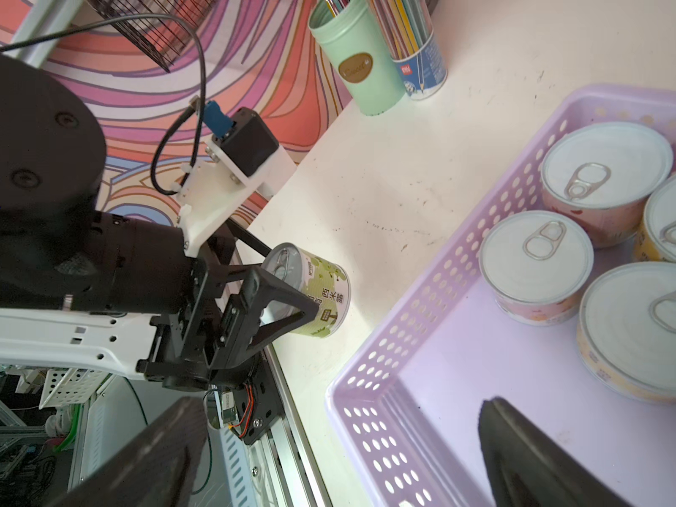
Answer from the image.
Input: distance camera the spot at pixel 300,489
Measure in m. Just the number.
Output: 0.322
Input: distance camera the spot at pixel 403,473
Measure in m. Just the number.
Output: 0.234
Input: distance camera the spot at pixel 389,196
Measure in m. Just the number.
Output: 0.416
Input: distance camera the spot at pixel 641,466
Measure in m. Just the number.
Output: 0.188
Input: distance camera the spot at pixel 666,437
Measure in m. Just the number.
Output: 0.186
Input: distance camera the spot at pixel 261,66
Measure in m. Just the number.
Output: 0.523
